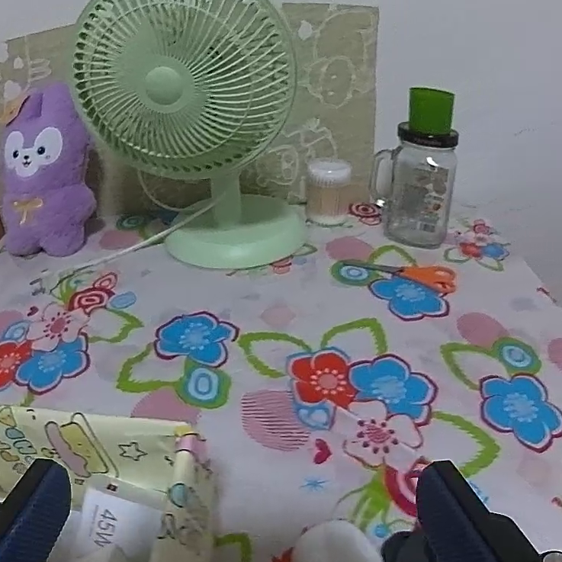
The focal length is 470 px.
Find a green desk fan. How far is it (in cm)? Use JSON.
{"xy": [184, 64], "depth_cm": 33.9}
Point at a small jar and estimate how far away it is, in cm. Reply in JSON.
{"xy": [328, 178], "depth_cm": 54.7}
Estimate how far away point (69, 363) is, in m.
0.403
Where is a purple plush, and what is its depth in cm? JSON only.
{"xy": [48, 201], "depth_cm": 52.7}
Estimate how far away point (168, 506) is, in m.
0.182
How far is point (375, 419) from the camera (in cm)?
33.4
